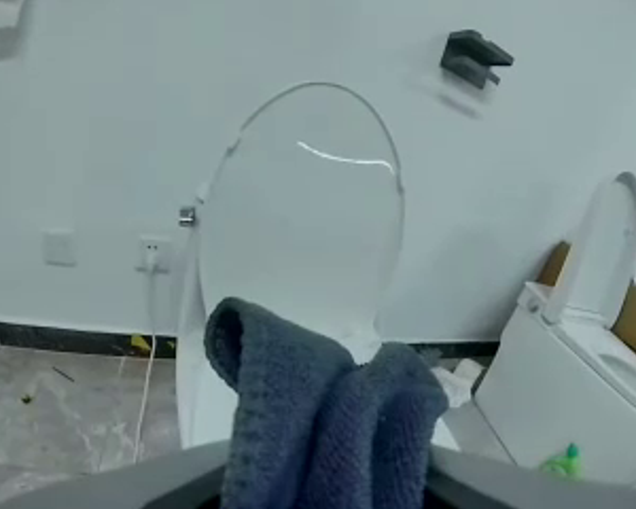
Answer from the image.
Which of the point at <45, 100> and the point at <463, 41> is at the greater distance from the camera?
(A) the point at <45, 100>
(B) the point at <463, 41>
Answer:
(B)
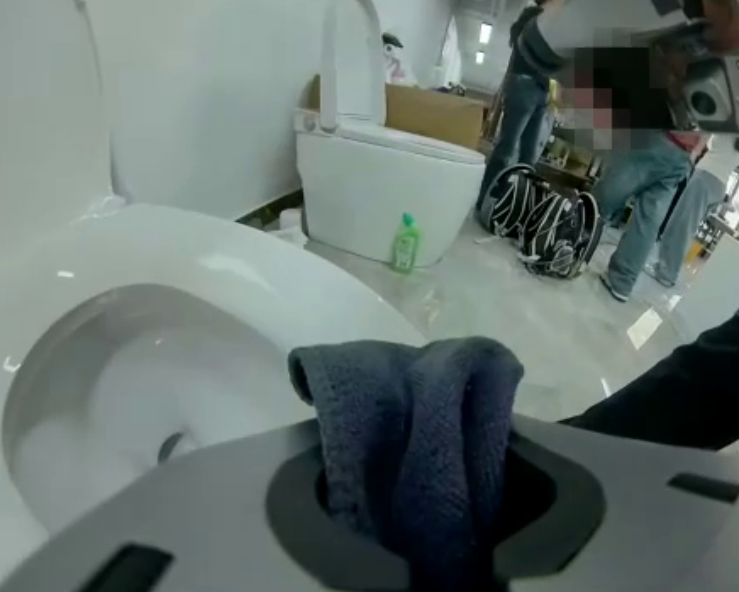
Which of the point at <212, 219> and the point at <521, 206> is at the greater distance from the camera?
(A) the point at <212, 219>
(B) the point at <521, 206>
Answer:
(B)
